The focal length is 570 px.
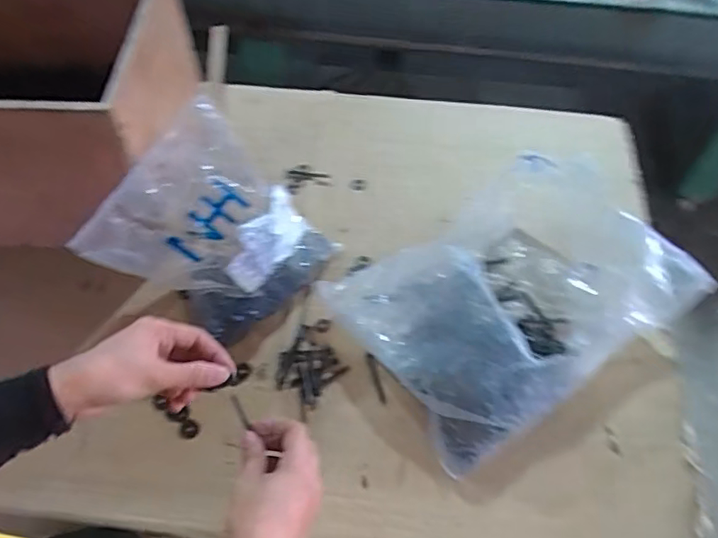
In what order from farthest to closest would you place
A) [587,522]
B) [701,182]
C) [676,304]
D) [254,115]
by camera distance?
[701,182]
[254,115]
[676,304]
[587,522]

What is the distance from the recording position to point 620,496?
57.9cm

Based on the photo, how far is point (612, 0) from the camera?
1.309m

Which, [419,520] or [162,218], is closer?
[419,520]

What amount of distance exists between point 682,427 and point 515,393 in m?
0.195

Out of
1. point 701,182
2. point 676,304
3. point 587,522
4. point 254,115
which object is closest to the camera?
point 587,522

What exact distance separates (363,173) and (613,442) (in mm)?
480

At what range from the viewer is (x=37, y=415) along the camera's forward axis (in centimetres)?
44.7

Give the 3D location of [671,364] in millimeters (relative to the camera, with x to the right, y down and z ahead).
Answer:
(358, 109, 642)

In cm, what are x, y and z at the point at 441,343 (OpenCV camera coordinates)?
(8.8, 8.0, 60.5)

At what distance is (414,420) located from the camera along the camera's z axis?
0.630 metres

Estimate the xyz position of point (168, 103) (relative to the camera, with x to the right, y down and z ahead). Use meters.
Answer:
(-0.219, -0.191, 0.664)

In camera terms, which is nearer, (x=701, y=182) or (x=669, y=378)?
(x=669, y=378)

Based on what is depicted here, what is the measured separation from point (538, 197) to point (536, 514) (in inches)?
14.80

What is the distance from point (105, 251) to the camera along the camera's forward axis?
62.8 centimetres

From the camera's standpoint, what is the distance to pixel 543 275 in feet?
2.406

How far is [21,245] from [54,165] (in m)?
0.185

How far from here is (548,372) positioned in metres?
0.582

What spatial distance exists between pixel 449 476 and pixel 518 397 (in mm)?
111

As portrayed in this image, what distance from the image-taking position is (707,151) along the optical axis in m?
1.601

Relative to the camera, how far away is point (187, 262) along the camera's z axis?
0.636m

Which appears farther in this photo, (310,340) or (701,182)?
(701,182)

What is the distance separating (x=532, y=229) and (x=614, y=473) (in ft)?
1.058
